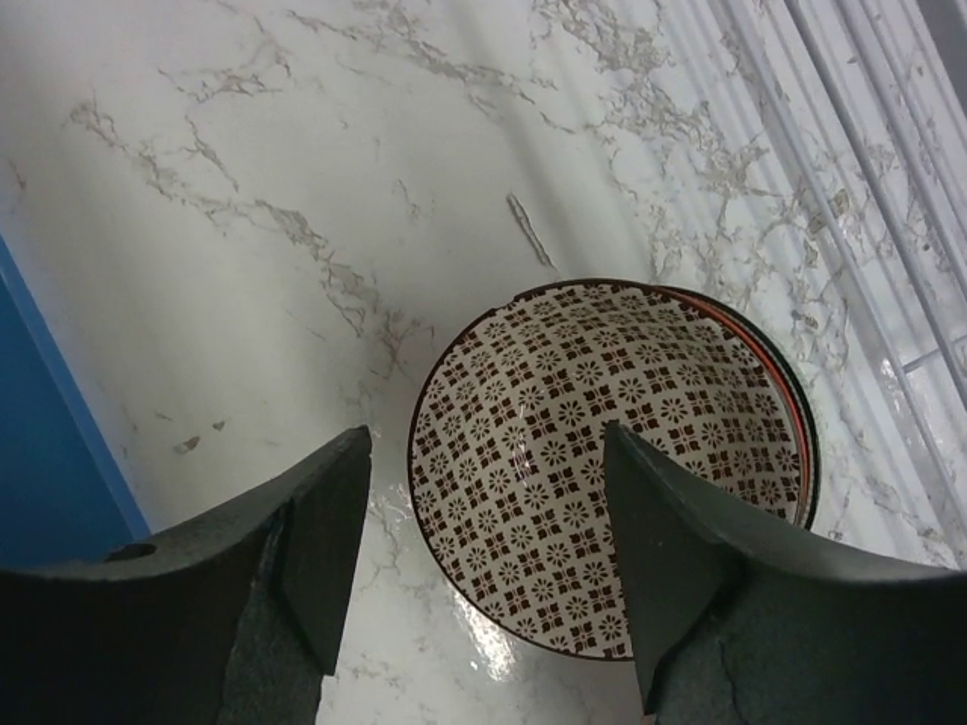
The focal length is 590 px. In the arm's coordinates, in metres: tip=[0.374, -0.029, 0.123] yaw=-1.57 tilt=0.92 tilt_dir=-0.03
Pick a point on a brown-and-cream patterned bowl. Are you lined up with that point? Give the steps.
Brown-and-cream patterned bowl: at (488, 404)
Where the gripper would land if lowered vertically: (482, 424)
Gap right in the picture ≈ 0.002 m
Gap up in the picture ≈ 0.007 m
Picture right, in the arm's axes = (cos(yaw), sin(yaw)) = (cos(-1.57), sin(-1.57)) = (0.001, -1.000)
Picture up, in the arm's axes = (-sin(yaw), cos(yaw)) = (1.000, 0.001)
Move = gap right × picture right + gap up × picture up = 0.002 × (0.001, -1.000) + 0.007 × (1.000, 0.001) = (0.007, -0.002) m
Target = tip + move = (0.374, -0.029) + (0.007, -0.002) = (0.381, -0.031) m
Distance to move = √(0.007² + (-0.002)²) = 0.007 m
Lined up (within 0.02 m)? 0.007 < 0.02, so yes
